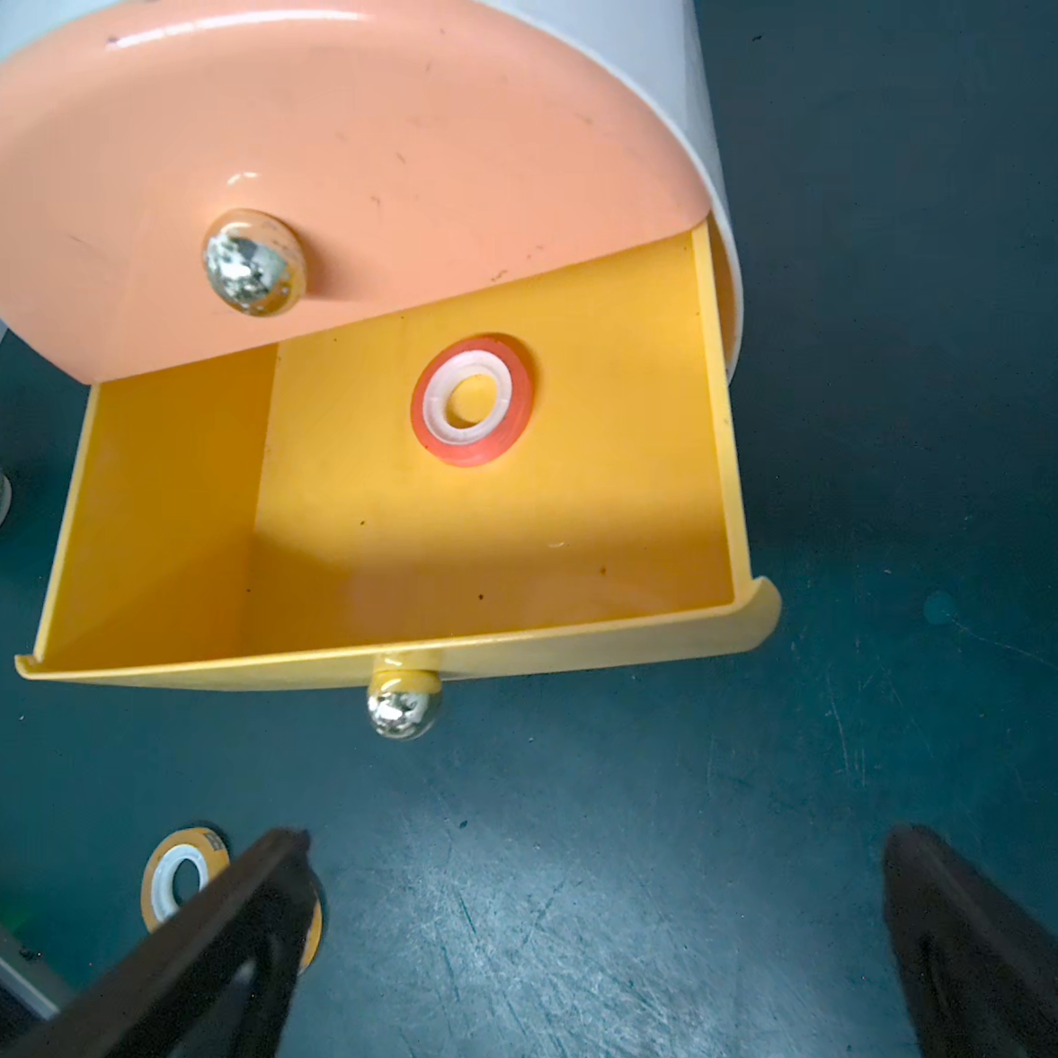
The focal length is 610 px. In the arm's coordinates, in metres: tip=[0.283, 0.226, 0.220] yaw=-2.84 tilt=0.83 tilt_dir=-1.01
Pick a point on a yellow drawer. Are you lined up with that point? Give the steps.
Yellow drawer: pixel (280, 552)
Spot straight below the gripper: (705, 798)
Error right in the picture ≈ -0.170 m
Error up in the picture ≈ 0.095 m
Picture right, in the arm's axes = (cos(yaw), sin(yaw)) = (cos(-2.84), sin(-2.84)) = (-0.955, -0.297)
Picture up, in the arm's axes = (-sin(yaw), cos(yaw)) = (0.297, -0.955)
Move = error right × picture right + error up × picture up = -0.170 × (-0.955, -0.297) + 0.095 × (0.297, -0.955) = (0.191, -0.040) m
Target = tip + move = (0.283, 0.226) + (0.191, -0.040) = (0.474, 0.186) m
Distance to move = √(0.191² + (-0.040)²) = 0.195 m
Lined up (within 0.02 m)? 0.195 ≥ 0.02, so no
